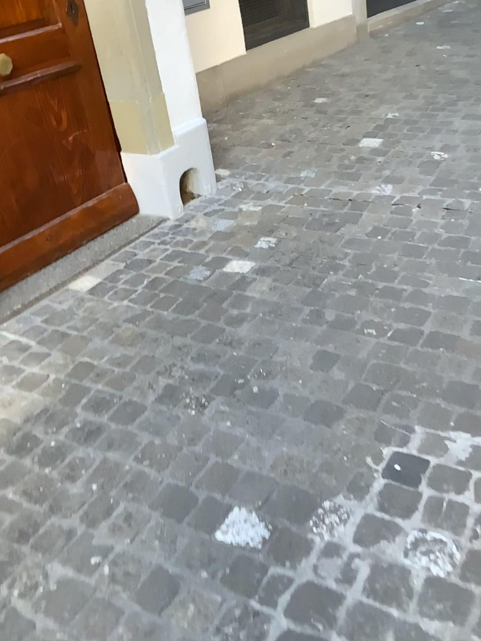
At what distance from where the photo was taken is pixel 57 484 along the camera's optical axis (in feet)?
6.04

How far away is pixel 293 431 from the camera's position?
189 cm

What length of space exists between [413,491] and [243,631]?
1.67 ft

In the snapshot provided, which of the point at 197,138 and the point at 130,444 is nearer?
the point at 130,444

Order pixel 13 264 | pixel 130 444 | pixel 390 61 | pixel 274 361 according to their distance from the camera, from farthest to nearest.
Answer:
pixel 390 61
pixel 13 264
pixel 274 361
pixel 130 444

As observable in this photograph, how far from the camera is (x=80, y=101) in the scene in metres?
2.90

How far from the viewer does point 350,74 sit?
470cm

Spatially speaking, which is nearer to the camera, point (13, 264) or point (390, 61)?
point (13, 264)

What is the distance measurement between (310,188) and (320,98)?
1.36 meters

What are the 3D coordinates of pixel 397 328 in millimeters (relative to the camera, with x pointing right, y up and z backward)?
(493, -23, -2226)

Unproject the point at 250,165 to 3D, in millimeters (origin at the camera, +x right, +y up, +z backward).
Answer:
(51, 801, -3616)

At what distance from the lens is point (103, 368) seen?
2264mm

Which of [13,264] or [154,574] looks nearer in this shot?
[154,574]

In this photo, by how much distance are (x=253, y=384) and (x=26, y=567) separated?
2.56ft

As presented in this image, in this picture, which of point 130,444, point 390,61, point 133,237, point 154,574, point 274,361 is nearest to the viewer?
point 154,574

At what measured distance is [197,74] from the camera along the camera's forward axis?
4.40m

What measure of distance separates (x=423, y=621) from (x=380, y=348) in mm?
920

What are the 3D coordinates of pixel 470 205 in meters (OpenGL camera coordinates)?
(0.95, 0.48, -2.89)

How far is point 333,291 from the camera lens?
96.9 inches

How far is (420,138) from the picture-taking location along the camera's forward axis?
3622mm

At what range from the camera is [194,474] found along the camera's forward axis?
181 centimetres

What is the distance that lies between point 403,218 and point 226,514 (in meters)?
1.63

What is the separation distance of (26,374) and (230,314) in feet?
2.26
